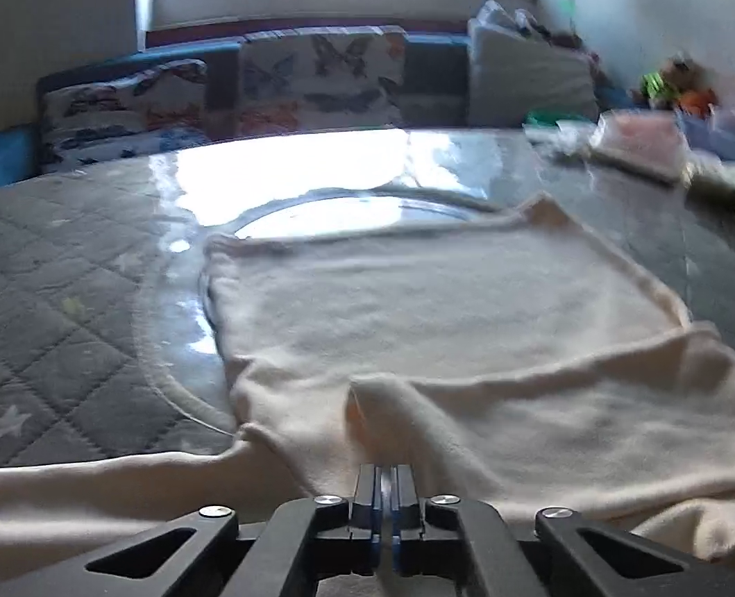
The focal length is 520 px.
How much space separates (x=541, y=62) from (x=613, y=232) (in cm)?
183.8

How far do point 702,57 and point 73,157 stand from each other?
2345 millimetres

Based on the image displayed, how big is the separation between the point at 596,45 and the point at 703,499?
2627 millimetres

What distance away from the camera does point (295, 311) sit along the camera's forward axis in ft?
0.980

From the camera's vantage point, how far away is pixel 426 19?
2.270 meters

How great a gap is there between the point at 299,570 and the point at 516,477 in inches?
5.24

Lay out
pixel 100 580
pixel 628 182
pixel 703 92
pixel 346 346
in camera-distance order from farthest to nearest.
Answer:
pixel 703 92 > pixel 628 182 > pixel 346 346 > pixel 100 580

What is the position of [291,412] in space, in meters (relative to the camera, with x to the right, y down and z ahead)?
(-0.032, 0.047, 0.211)

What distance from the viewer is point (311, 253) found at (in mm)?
361

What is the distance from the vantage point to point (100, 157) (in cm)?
147.2

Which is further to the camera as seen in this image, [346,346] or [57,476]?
[346,346]

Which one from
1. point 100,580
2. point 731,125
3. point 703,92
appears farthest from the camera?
point 703,92

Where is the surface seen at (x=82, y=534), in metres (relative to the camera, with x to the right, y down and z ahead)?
(-0.109, 0.086, 0.158)

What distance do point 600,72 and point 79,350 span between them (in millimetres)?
2539

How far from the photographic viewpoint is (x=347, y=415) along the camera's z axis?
0.204 m

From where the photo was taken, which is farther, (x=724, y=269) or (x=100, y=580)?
(x=724, y=269)

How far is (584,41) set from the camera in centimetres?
225.0

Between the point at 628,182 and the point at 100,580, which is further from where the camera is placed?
the point at 628,182

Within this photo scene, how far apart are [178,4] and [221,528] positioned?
264.6cm

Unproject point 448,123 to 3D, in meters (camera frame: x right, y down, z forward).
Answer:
(0.321, -0.714, 1.992)

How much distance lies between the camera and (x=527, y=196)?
0.477 m

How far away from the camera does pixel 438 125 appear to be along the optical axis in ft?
6.516

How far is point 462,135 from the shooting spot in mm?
664
